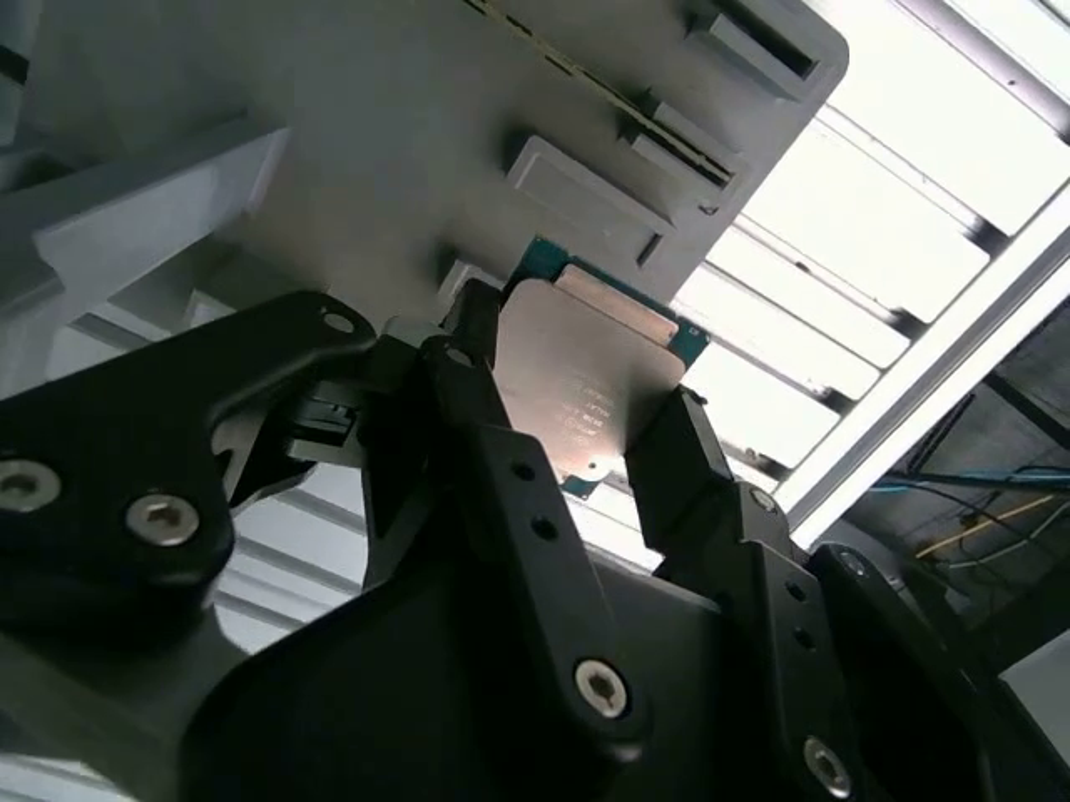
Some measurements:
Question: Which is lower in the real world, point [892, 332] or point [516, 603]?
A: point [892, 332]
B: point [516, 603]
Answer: A

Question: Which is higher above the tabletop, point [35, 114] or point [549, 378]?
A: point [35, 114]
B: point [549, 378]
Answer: B

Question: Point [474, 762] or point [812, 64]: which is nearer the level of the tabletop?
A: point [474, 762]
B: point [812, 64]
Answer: B

